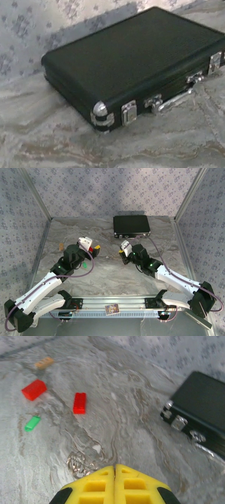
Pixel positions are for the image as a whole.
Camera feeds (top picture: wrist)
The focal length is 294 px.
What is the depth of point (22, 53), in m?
0.615
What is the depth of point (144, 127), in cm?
47.6
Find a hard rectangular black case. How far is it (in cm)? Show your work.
Position in the image: (136, 64)
Edges: (64, 98), (221, 31)
Span in pixels = √((221 - 64)² + (98 - 31)²) = 171 px
True span ≈ 30.7 cm
Distance from the camera = focal length · true span / span in pixels = 294 · 30.7 / 171 = 52.8 cm
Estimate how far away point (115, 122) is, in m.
0.451
